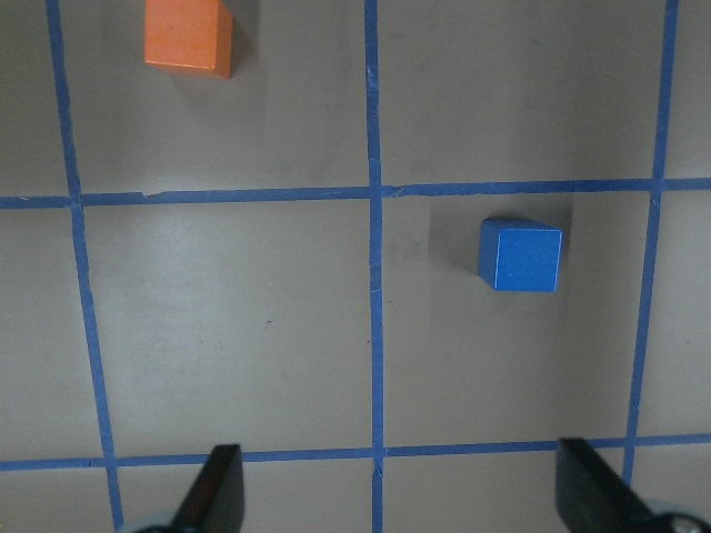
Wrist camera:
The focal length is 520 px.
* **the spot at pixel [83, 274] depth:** 43.3 cm.
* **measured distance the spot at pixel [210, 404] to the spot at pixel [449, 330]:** 22.2 cm.
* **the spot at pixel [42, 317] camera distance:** 43.9 cm.
